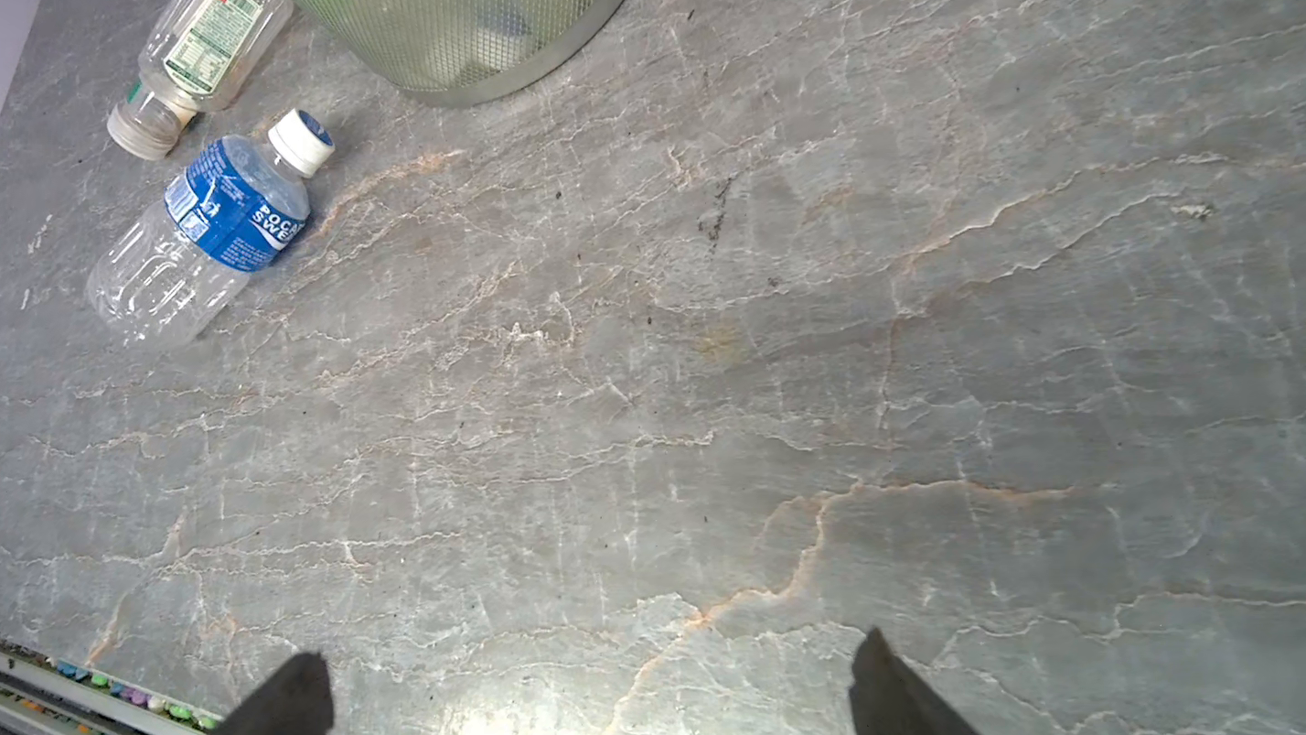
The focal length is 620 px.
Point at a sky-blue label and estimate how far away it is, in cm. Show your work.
Position in the image: (218, 209)
Endpoints: (198, 244), (254, 188)
Span in pixels = √((254 - 198)² + (244 - 188)²) = 79 px
Real span ≈ 4.5 cm
Distance = focal length · real span / span in pixels = 620 · 4.5 / 79 = 35.3 cm
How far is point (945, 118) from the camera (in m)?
0.255
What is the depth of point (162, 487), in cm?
38.9
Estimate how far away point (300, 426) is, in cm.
35.5
